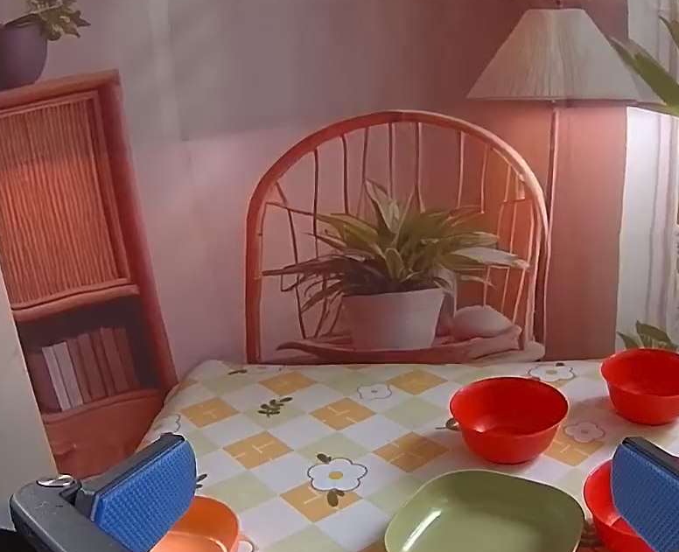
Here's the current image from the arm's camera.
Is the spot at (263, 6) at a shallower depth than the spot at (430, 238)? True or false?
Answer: True
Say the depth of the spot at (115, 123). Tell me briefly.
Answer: Estimated at 0.777 m.
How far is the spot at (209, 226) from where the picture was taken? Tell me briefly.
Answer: 0.843 m from the camera.
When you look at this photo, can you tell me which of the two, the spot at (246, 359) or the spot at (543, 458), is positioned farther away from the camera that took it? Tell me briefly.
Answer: Probably the spot at (246, 359).
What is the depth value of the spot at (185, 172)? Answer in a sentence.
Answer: It's about 0.812 m away.
